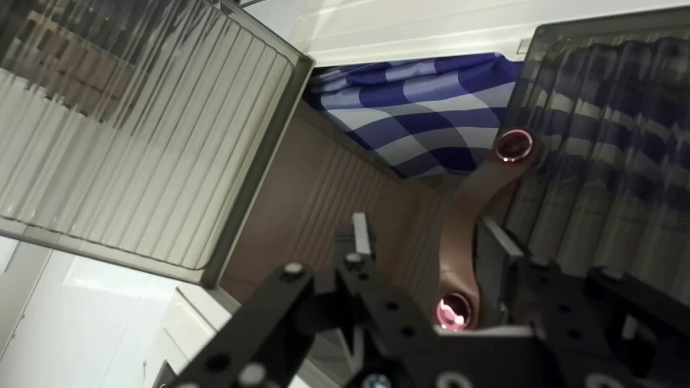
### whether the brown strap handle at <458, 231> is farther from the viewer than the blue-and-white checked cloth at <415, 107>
no

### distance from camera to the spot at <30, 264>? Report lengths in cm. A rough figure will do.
about 211 centimeters

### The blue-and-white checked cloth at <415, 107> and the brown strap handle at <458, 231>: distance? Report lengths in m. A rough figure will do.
about 0.16 meters

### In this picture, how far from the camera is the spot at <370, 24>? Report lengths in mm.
about 267 millimeters

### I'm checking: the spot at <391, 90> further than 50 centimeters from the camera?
no

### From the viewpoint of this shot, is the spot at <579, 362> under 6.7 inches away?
yes

